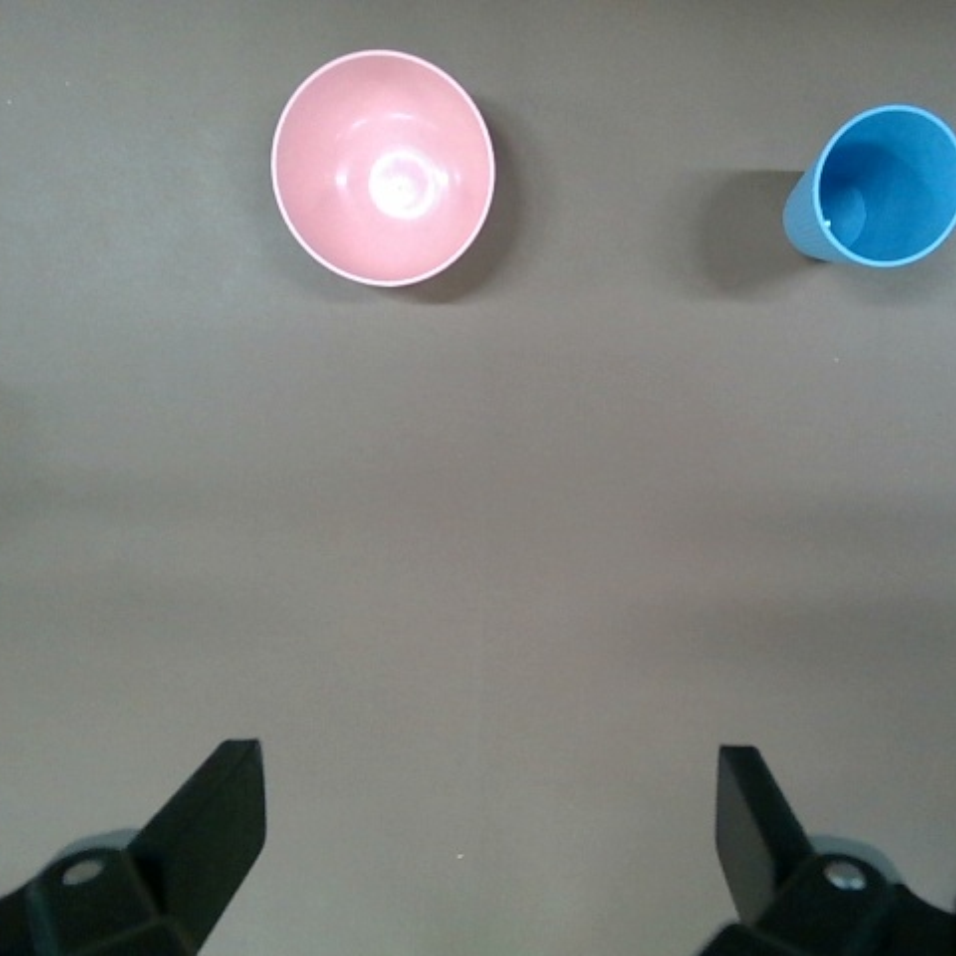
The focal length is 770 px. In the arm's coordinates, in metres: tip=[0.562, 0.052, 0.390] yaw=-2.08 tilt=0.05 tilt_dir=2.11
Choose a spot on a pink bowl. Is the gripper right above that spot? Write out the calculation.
Pink bowl: at (381, 164)
Spot straight below the gripper: (542, 477)
Offset right in the image: about -0.101 m
Offset up in the image: about 0.212 m
Image right, in the arm's axes = (cos(yaw), sin(yaw)) = (cos(-2.08), sin(-2.08)) = (-0.487, -0.873)
Image up, in the arm's axes = (-sin(yaw), cos(yaw)) = (0.873, -0.487)
Move = offset right * image right + offset up * image up = -0.101 * (-0.487, -0.873) + 0.212 * (0.873, -0.487) = (0.234, -0.015) m
New position = tip + move = (0.562, 0.052) + (0.234, -0.015) = (0.796, 0.037) m
Length of the move = sqrt(0.234^2 + (-0.015)^2) = 0.234 m
Lined up (within 0.02 m)? 0.234 >= 0.02, so no
